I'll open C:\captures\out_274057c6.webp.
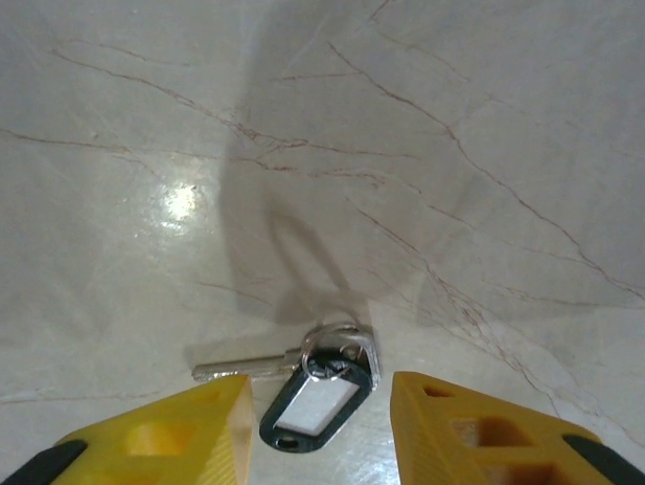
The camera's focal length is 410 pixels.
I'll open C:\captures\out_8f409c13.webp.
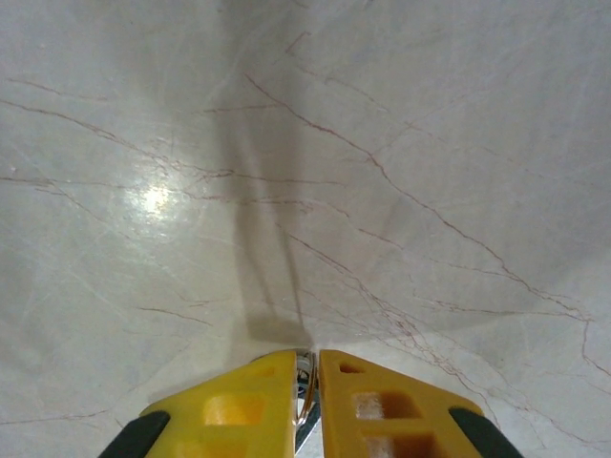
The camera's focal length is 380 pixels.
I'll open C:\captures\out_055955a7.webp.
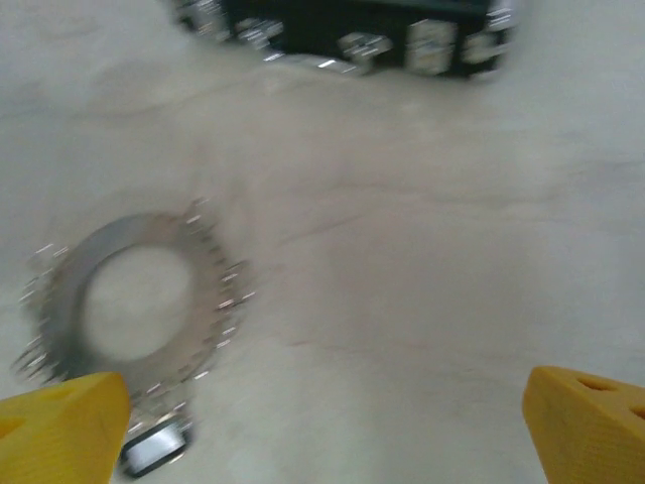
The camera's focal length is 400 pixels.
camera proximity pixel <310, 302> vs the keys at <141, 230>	pixel <310, 302>
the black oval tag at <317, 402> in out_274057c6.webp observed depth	4.8 inches
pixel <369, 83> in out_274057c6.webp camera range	3.0 inches
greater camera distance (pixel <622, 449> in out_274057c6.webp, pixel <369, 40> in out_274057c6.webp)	pixel <622, 449> in out_274057c6.webp
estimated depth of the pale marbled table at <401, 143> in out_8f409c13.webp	2.9 inches
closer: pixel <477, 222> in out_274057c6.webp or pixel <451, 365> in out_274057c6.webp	pixel <477, 222> in out_274057c6.webp
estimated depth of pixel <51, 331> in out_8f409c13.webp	3.8 inches
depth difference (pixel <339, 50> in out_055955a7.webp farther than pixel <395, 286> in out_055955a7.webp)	2.6 inches
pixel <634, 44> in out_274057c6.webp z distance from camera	2.8 inches
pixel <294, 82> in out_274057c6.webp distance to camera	3.0 inches
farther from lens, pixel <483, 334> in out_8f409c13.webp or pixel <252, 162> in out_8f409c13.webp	pixel <483, 334> in out_8f409c13.webp
